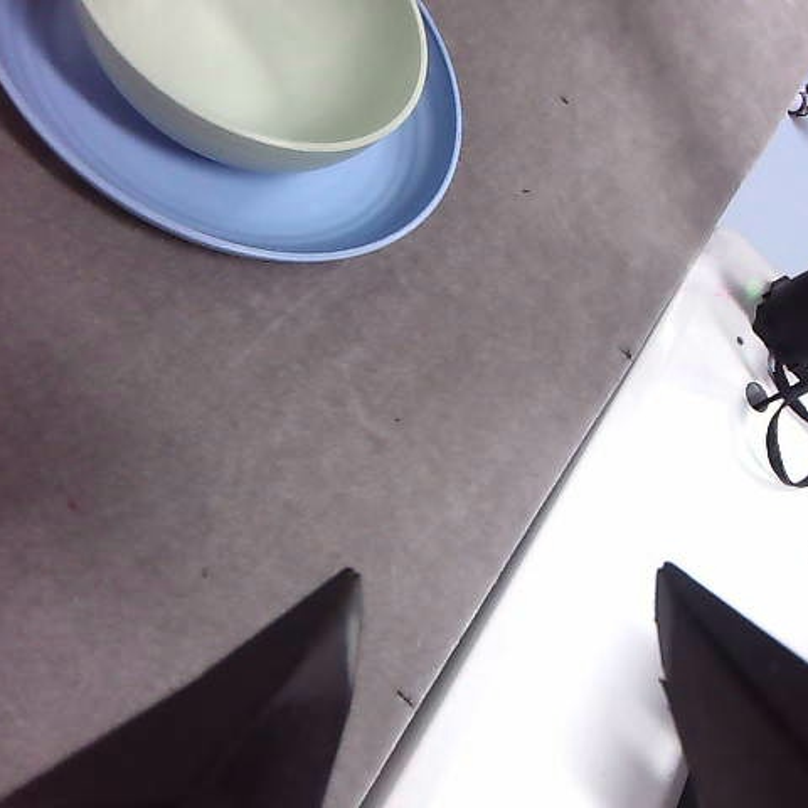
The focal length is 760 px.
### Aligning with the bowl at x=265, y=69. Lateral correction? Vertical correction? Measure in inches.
left 4 in, up 4 in

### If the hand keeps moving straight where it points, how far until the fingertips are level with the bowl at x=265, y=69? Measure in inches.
about 11 in

